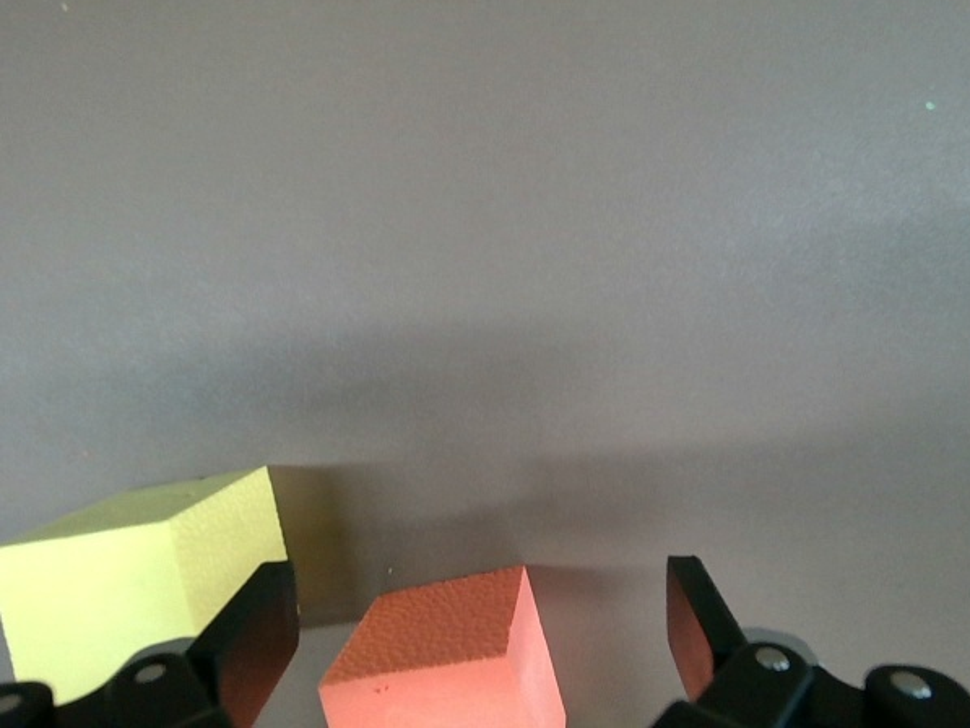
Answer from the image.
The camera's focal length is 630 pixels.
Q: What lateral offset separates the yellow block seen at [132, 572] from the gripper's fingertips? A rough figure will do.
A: For the yellow block seen at [132, 572]: 11cm to the left.
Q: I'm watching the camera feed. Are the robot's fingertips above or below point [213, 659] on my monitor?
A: In the camera image, the robot's fingertips are above point [213, 659].
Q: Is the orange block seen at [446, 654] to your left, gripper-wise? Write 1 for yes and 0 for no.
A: 1
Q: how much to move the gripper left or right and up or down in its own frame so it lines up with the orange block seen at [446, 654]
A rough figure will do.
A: To center the orange block seen at [446, 654] on the tool axis, the gripper moves 1cm to the left and 4cm down.
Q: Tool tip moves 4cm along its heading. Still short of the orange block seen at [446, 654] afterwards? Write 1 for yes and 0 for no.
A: 0
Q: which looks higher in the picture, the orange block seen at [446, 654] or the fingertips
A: In the picture, the fingertips appear higher than the orange block seen at [446, 654].
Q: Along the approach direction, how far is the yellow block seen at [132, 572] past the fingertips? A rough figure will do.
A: Approximately 2cm.
